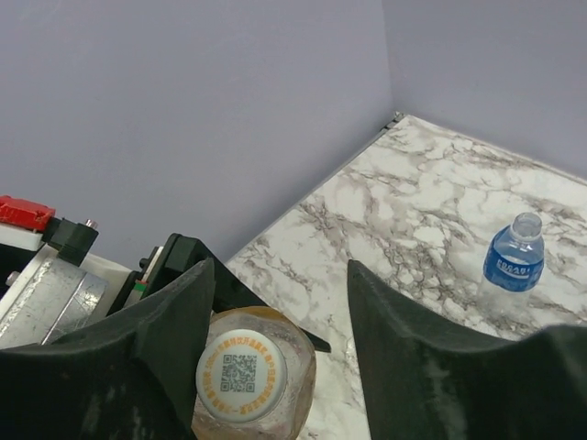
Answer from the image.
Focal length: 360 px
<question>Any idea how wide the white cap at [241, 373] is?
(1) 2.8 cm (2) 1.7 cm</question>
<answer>(1)</answer>
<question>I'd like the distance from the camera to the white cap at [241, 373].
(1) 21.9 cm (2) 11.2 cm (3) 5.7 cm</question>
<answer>(2)</answer>
